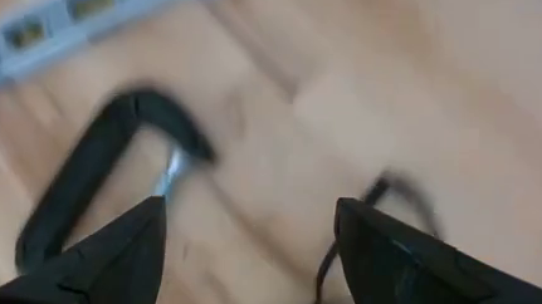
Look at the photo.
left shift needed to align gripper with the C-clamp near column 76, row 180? Yes.
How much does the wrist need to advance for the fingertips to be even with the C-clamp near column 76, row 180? 136 millimeters.
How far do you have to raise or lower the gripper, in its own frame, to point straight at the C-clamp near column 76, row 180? 58 millimeters down.
